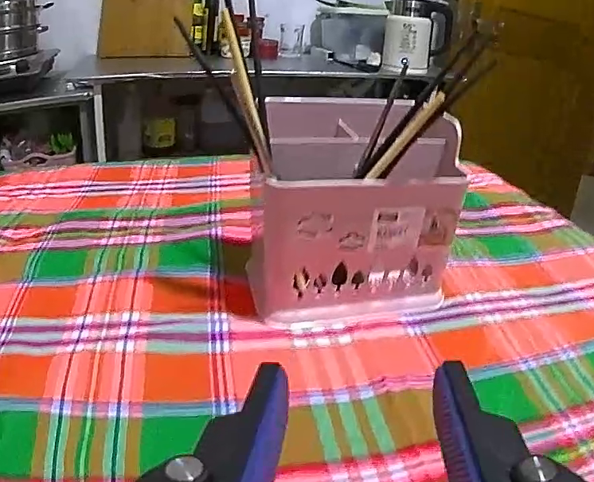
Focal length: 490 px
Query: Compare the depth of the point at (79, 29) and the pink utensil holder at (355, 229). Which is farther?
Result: The point at (79, 29)
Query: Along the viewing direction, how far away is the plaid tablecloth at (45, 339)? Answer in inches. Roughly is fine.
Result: 12 in
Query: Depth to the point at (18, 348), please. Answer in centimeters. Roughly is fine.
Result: 30 cm
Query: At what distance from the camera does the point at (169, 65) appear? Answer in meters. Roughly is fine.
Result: 1.34 m
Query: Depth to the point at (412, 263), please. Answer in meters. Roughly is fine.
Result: 0.35 m
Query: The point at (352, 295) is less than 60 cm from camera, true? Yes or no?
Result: Yes
